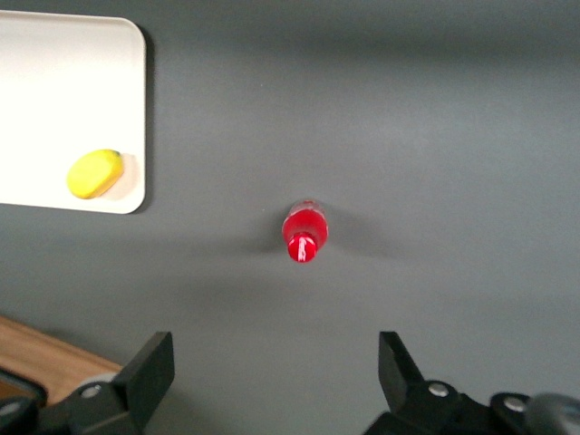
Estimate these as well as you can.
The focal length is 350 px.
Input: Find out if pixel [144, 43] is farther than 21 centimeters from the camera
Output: Yes.
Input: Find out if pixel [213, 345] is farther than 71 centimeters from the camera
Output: No.
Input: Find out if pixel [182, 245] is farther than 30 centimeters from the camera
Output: Yes.
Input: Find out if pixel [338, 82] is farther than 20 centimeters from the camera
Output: Yes.
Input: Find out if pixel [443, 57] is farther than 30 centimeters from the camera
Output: Yes.
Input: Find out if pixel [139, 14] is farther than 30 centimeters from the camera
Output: Yes.
